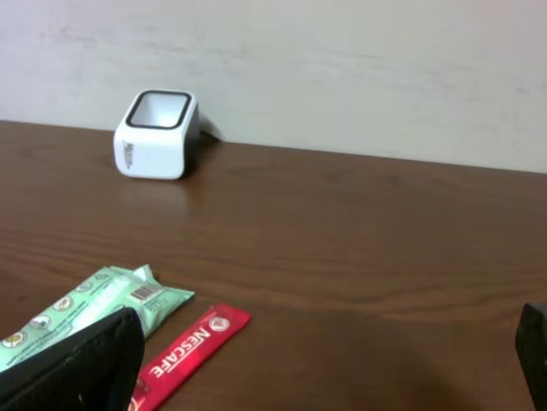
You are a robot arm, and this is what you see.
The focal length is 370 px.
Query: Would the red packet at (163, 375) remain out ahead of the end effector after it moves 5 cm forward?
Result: yep
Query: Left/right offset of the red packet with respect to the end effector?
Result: 10.8 cm to the left
